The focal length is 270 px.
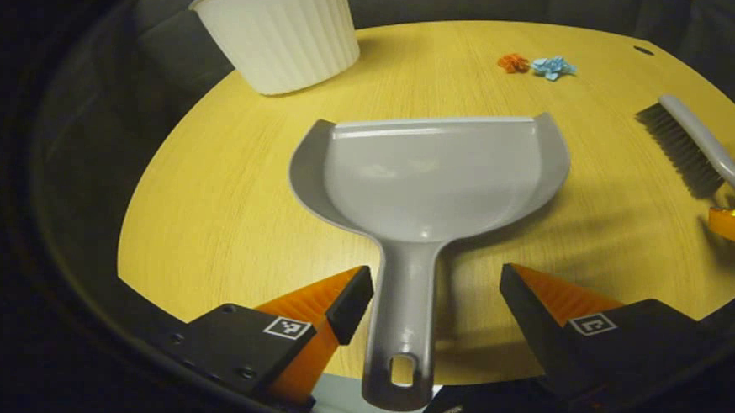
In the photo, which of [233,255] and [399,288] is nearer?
[399,288]

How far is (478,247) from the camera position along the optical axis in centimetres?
18.1

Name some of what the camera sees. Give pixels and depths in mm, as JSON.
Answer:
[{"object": "dustpan", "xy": [435, 177], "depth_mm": 220}]

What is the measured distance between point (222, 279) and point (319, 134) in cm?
19.0

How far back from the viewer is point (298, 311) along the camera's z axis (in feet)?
0.341

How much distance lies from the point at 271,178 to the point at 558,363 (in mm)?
293

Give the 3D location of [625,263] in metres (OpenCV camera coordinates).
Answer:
(0.189, 0.060, 0.130)

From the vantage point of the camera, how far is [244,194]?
0.923 feet

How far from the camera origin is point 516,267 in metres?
0.120

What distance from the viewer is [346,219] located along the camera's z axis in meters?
0.218

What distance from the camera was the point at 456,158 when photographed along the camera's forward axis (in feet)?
0.723

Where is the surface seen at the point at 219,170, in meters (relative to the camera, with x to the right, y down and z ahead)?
(-0.206, -0.047, 0.325)

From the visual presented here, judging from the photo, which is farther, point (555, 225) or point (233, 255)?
point (233, 255)

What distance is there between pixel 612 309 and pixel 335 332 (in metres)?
0.111

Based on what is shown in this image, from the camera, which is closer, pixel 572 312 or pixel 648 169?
pixel 572 312

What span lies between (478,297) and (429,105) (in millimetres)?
242

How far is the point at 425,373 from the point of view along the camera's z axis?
10.6 centimetres

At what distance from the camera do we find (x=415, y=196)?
218 mm
